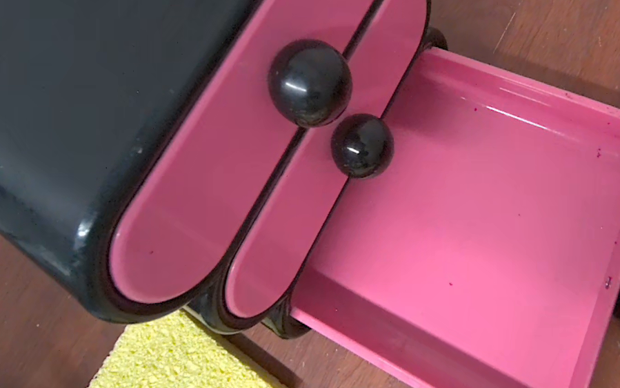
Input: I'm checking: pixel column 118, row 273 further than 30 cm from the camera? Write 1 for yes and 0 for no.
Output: 0
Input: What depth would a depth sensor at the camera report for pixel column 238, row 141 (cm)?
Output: roughly 17.7 cm
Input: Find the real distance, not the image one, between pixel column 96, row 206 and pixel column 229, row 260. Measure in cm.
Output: roughly 5.7 cm
